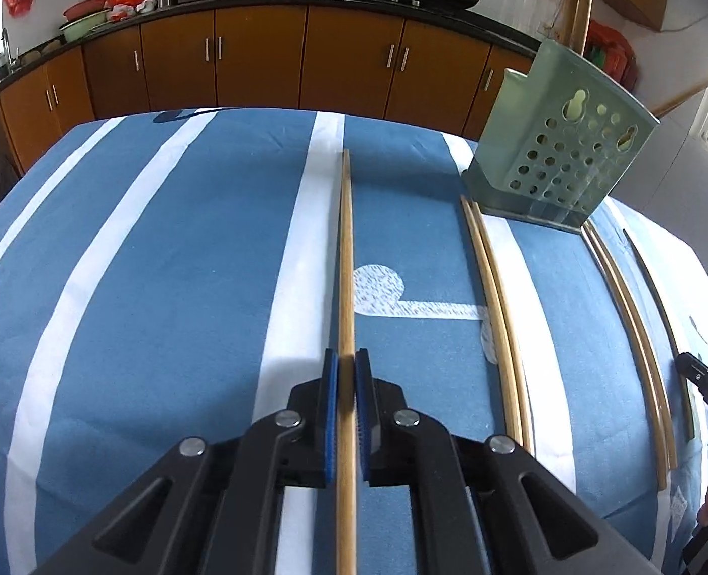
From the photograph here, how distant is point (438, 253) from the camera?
182mm

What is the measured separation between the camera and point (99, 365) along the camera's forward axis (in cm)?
10.4

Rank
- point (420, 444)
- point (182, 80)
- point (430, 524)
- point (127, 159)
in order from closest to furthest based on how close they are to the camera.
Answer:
point (430, 524) → point (420, 444) → point (127, 159) → point (182, 80)

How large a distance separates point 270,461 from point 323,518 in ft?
0.192

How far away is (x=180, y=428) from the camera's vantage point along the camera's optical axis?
100mm

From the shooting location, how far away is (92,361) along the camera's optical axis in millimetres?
104

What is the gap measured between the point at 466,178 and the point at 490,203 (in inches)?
1.48

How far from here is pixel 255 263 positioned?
0.154 metres

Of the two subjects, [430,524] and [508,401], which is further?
[508,401]

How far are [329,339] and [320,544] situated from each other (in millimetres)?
89

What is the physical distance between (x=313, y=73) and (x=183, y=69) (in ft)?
1.910

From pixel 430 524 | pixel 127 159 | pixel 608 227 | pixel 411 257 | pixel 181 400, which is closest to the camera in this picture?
pixel 430 524

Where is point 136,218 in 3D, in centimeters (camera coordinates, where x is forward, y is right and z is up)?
(16.0, -14.0, 4.4)

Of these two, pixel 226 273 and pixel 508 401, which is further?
pixel 226 273

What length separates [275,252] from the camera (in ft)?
0.528

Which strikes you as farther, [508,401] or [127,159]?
[127,159]

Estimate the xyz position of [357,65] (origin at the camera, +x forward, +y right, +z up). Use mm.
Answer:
(1007, 21, 890)

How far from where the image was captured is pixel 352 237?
0.580 ft

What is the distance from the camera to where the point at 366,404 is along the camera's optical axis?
0.267 ft

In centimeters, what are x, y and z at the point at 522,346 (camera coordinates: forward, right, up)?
(15.1, 9.3, -3.3)

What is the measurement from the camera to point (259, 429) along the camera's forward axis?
0.224 ft

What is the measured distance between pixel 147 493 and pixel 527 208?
0.895 ft

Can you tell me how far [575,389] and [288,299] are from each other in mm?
169
